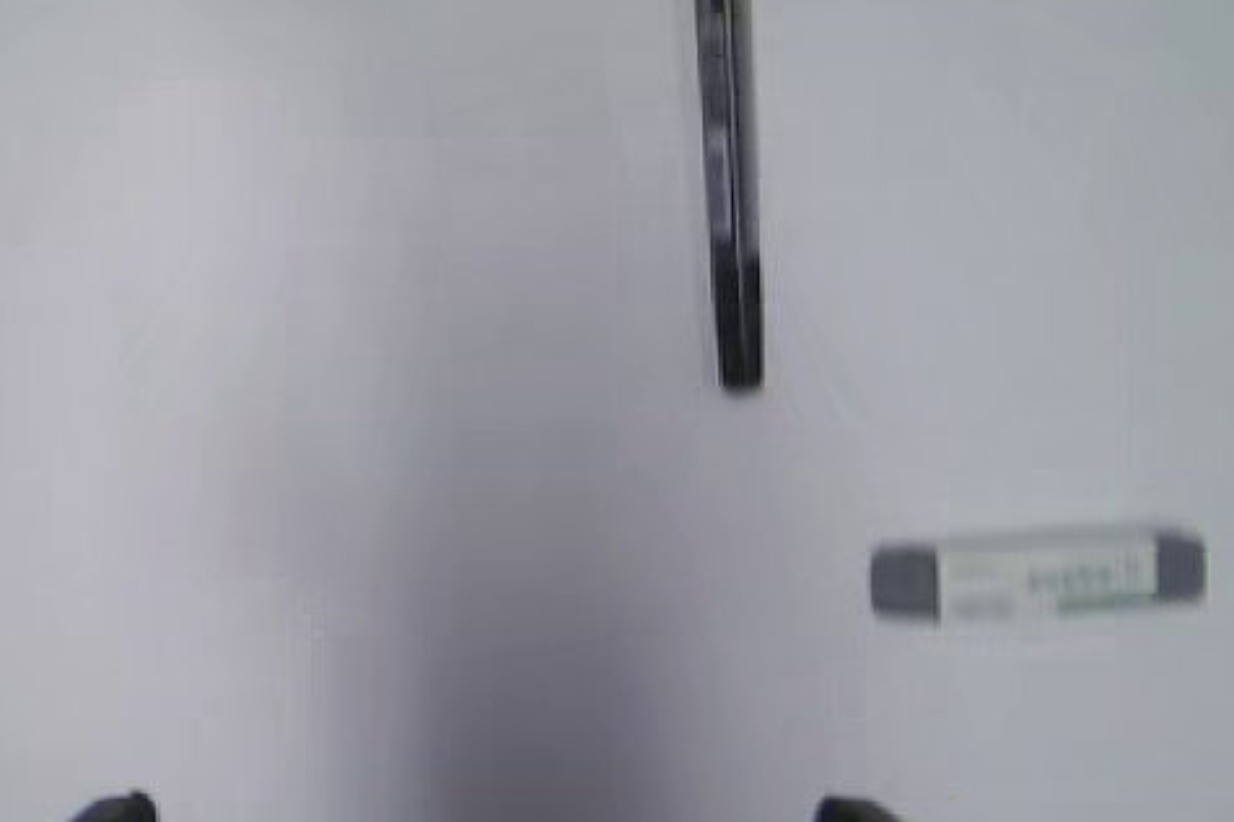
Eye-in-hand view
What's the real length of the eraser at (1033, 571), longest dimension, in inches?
Approximately 2.6 inches.
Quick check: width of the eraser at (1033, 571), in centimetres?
Roughly 1.8 centimetres.
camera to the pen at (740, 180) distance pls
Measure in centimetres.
It's about 24.4 centimetres away.
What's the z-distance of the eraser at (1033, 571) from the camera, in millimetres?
I'd say 259 millimetres.
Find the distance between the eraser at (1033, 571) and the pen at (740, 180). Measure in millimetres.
98 millimetres
